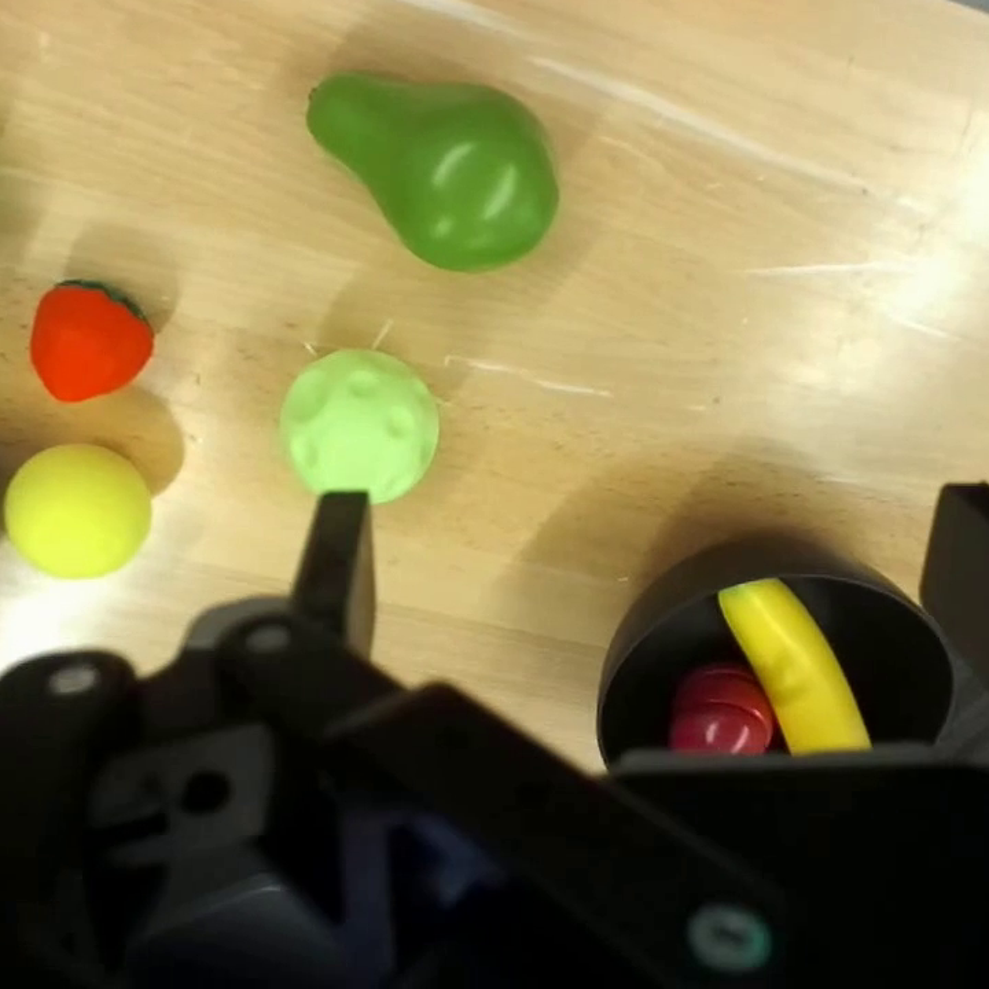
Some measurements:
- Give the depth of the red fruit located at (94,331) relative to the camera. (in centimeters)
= 39.4
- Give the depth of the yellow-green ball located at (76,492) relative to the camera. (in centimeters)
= 42.3
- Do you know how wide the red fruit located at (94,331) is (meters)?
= 0.045
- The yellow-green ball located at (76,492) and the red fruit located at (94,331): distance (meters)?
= 0.071
